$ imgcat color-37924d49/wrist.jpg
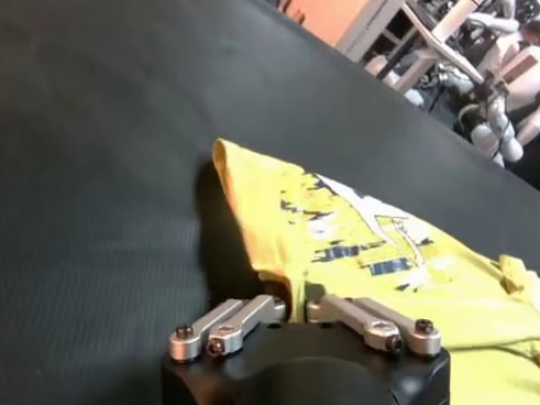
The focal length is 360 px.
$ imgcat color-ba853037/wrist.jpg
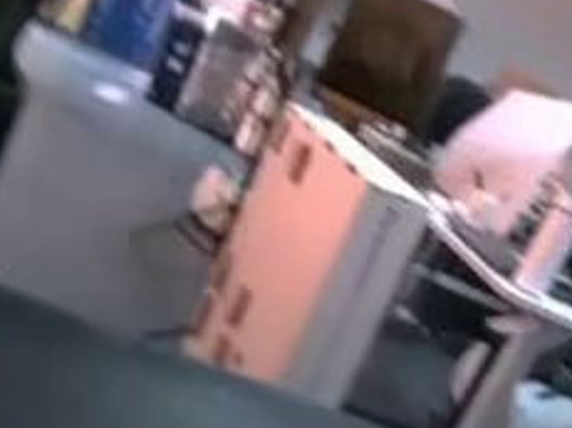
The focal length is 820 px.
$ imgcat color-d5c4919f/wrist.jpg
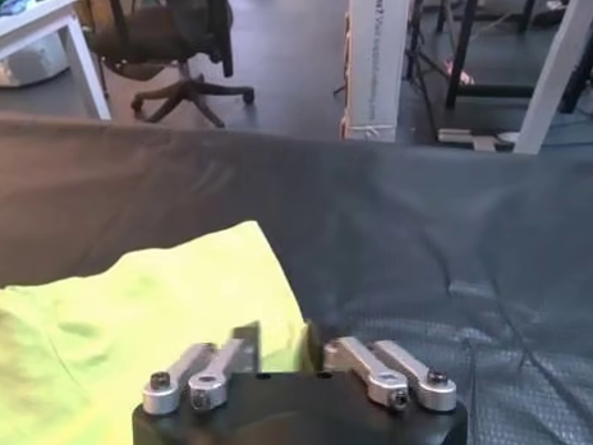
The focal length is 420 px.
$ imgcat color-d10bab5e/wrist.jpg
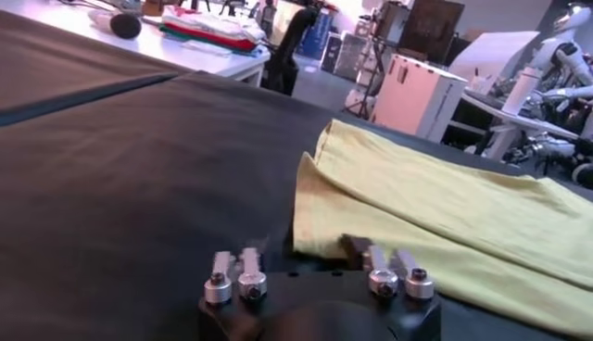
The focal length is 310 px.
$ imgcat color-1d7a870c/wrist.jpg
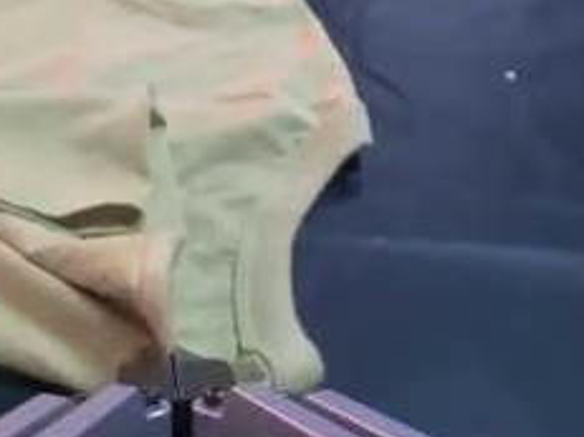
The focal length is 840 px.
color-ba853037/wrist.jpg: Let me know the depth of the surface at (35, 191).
About 3471 millimetres.
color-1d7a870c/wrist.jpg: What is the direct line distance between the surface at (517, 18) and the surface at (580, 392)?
About 258 millimetres.
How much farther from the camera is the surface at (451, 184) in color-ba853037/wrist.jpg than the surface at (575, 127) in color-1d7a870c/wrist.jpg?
2403 millimetres.
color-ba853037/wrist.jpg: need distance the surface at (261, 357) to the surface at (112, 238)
About 2039 millimetres.
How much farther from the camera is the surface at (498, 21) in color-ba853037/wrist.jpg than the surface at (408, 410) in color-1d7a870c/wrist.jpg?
7755 millimetres.
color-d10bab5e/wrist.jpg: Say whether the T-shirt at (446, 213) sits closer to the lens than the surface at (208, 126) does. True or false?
True.
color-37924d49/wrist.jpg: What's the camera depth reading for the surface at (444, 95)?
About 4200 millimetres.
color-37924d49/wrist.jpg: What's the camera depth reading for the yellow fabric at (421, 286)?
About 281 millimetres.
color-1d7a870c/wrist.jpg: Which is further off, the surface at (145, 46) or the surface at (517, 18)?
The surface at (517, 18).
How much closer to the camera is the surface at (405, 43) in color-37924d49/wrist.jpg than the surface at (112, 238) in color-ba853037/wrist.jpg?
1039 millimetres.
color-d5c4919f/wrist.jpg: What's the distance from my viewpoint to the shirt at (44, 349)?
About 218 millimetres.
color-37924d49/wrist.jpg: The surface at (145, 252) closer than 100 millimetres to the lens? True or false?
False.
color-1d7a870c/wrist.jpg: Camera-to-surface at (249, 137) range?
About 346 millimetres.
